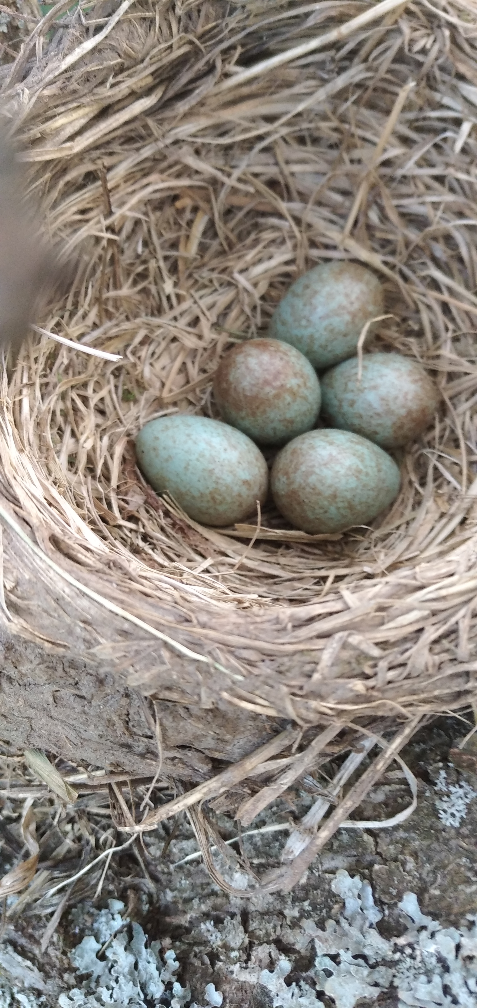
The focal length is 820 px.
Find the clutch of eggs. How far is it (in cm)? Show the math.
Pixel: (290, 417)
Endpoints: (185, 508), (381, 311)
Size in the image = √((381 − 185)² + (508 − 311)²) = 278 px
Actual size ≈ 5.8 cm
Distance from the camera = focal length × actual size / size in the image = 820 × 5.8 / 278 = 17.1 cm
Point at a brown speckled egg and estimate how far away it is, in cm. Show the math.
Pixel: (204, 467)
Endpoints: (139, 431), (263, 501)
Size in the image = √((263 − 139)² + (501 − 431)²) = 142 px
Actual size ≈ 2.9 cm
Distance from the camera = focal length × actual size / size in the image = 820 × 2.9 / 142 = 16.7 cm
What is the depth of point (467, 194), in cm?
17.9
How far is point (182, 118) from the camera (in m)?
0.18
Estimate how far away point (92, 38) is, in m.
0.15
